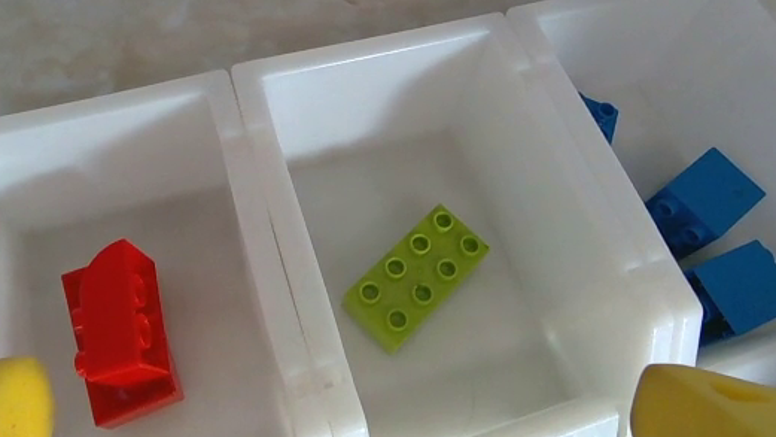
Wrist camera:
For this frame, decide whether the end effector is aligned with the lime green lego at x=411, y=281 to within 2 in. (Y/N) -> N
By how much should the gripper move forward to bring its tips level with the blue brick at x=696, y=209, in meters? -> 0.165 m
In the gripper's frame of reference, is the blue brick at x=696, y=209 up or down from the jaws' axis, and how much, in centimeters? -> 5.8 cm down
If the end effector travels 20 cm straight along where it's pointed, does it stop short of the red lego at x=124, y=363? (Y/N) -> N
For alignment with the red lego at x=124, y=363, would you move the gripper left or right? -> left
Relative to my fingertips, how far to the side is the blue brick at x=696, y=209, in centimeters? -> 16.2 cm right
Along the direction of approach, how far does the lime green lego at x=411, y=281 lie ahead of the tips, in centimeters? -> 14.0 cm
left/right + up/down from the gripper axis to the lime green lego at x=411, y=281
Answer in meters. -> 0.030 m right, 0.080 m down
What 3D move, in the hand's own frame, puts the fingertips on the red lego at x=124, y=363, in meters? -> 0.075 m left, 0.073 m down, 0.083 m forward
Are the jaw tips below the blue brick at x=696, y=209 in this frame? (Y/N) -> Y
